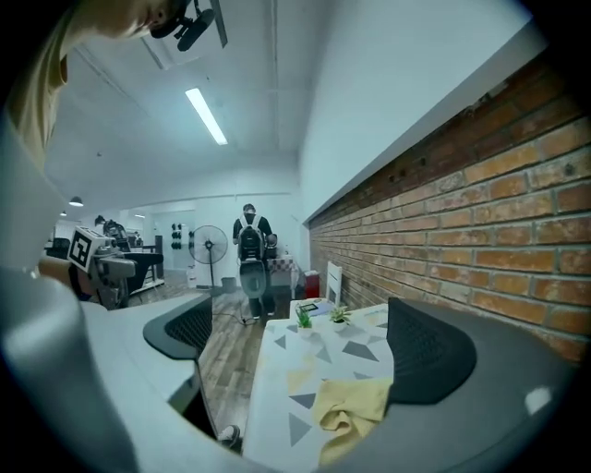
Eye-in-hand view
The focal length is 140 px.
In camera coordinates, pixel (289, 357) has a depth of 32.6 centimetres.
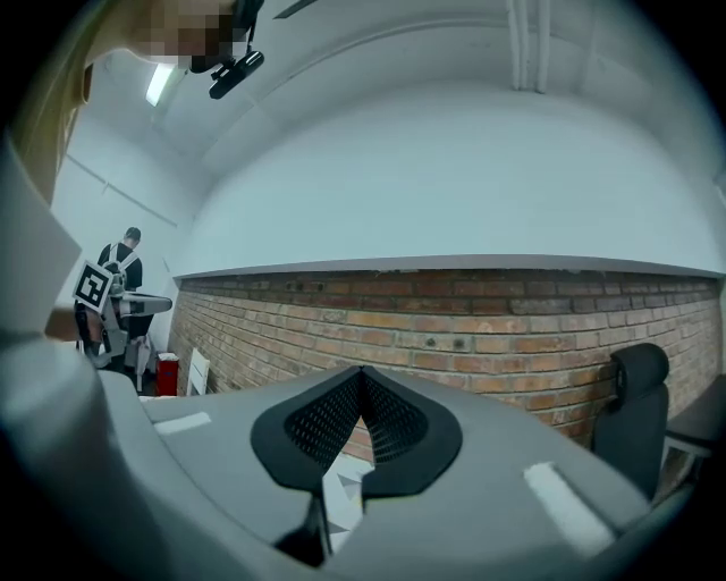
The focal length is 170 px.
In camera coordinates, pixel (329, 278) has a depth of 71.0 centimetres.
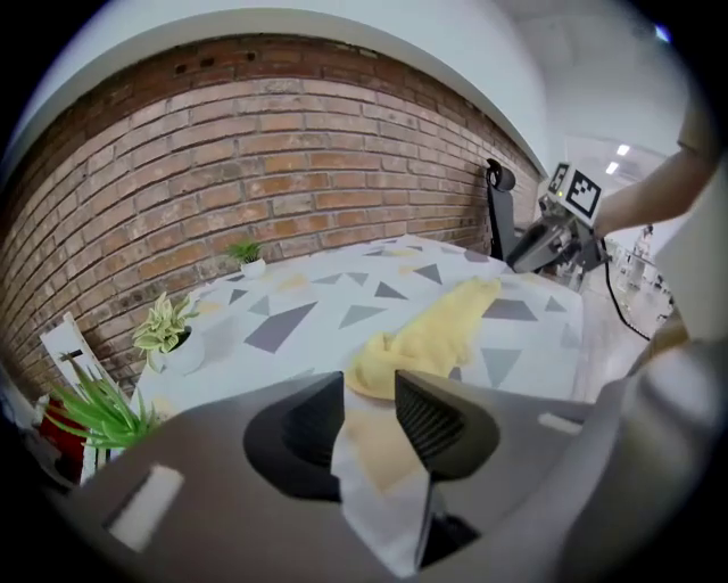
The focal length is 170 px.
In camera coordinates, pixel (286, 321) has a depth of 24.0 centimetres.
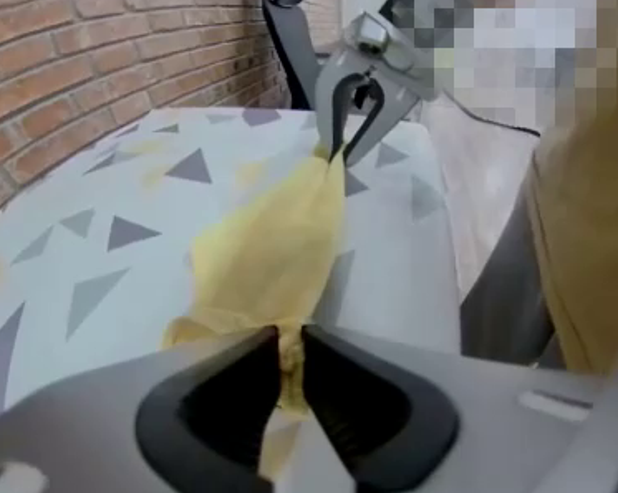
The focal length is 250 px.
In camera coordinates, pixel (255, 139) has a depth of 34.1 centimetres.
